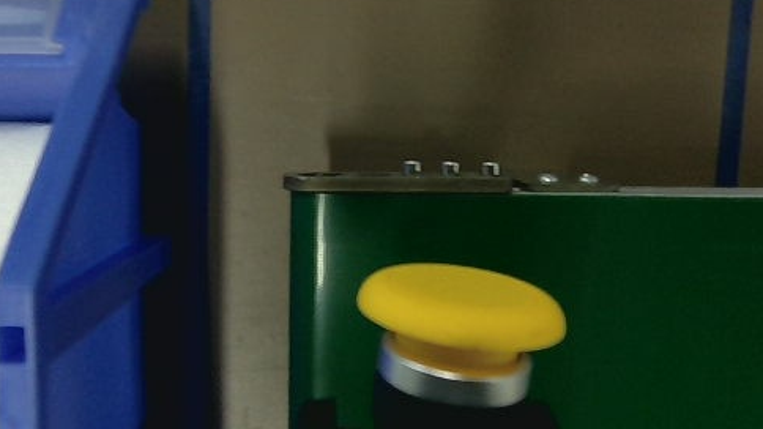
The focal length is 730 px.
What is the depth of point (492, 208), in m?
0.262
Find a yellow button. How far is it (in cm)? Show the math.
Position in the image: (459, 319)
Edge pixels: (358, 302), (563, 336)
Size in the image = √((563 - 358)² + (336 - 302)²) = 208 px
True size ≈ 4.4 cm
Distance = focal length · true size / size in the image = 730 · 4.4 / 208 = 15.4 cm
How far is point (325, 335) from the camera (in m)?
0.265
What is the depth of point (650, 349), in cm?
26.9
